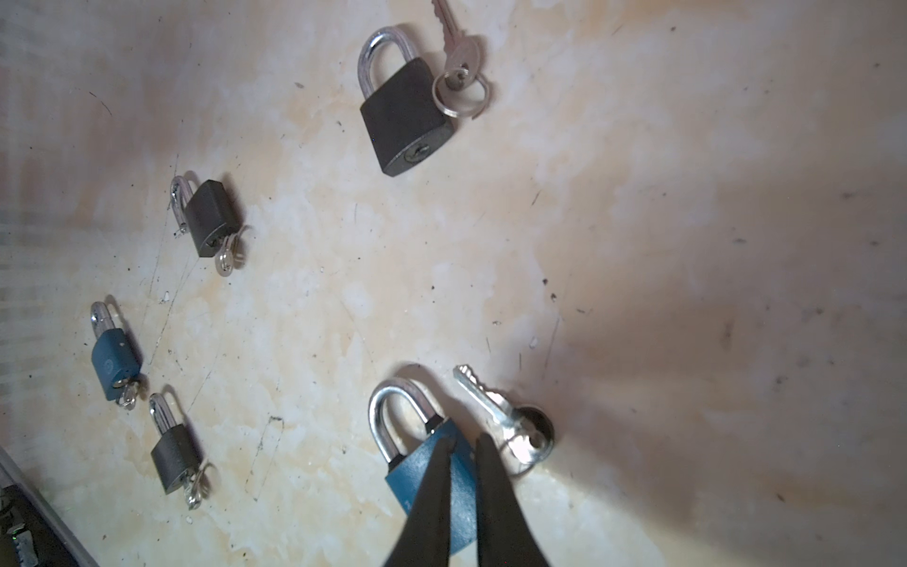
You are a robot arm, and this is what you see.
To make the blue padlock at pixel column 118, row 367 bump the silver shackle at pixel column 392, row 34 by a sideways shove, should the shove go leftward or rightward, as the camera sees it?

rightward

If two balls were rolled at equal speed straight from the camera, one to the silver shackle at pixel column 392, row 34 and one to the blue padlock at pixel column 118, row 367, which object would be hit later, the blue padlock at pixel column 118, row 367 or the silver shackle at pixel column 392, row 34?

the blue padlock

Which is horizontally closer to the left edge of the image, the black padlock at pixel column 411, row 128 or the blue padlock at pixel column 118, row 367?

the blue padlock

